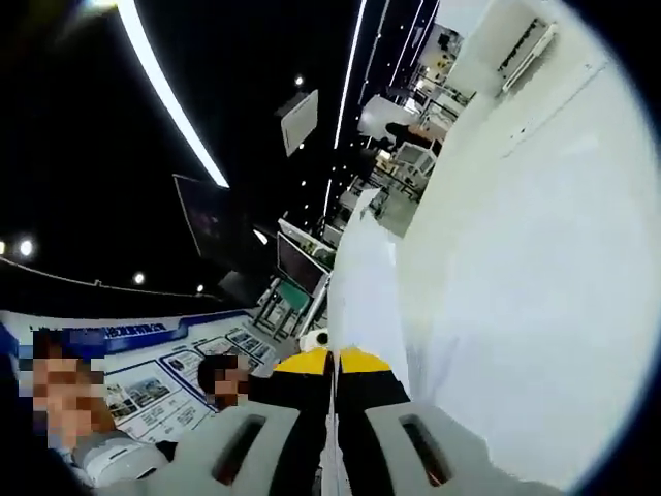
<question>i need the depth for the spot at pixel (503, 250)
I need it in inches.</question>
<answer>Approximately 7.4 in</answer>
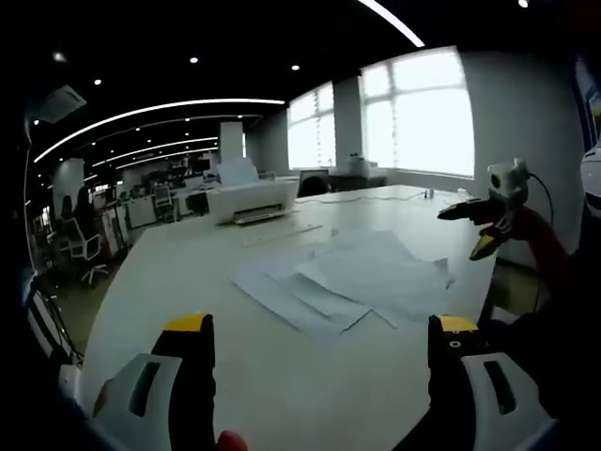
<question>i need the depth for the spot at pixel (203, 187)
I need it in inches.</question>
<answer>Approximately 121.2 in</answer>
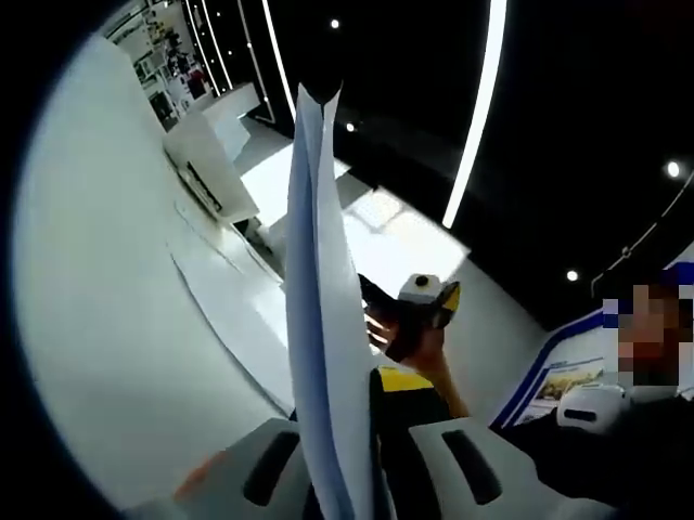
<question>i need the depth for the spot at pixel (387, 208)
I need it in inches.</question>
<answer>Approximately 129.5 in</answer>
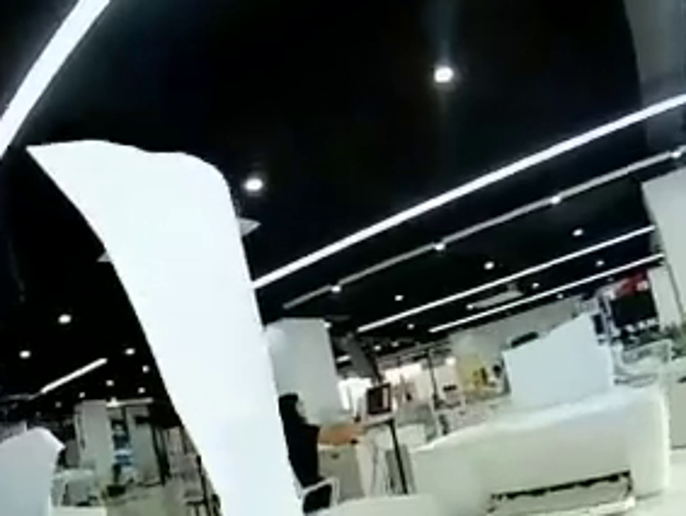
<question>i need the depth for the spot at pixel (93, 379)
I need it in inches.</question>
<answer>Approximately 187.5 in</answer>
